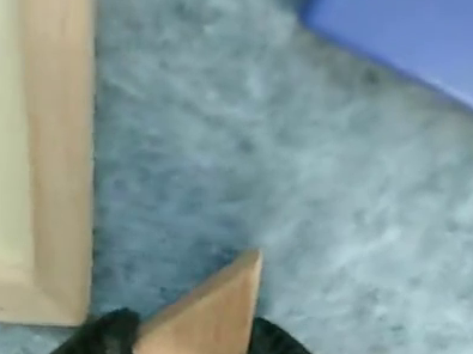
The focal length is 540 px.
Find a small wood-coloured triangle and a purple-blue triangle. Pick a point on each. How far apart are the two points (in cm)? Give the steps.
Small wood-coloured triangle: pixel (206, 347), depth ≈ 10.6 cm
Purple-blue triangle: pixel (440, 13), depth ≈ 8.0 cm
Offset in the image plane ≈ 6.5 cm
Depth offset = 10.6 - 8.0 = 2.6 cm
Distance = √(offset in the image plane² + depth offset²) = √(6.5² + 2.6²) = 7.0 cm
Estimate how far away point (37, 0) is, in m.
0.08
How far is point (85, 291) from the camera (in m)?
0.10
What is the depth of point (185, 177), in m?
0.10
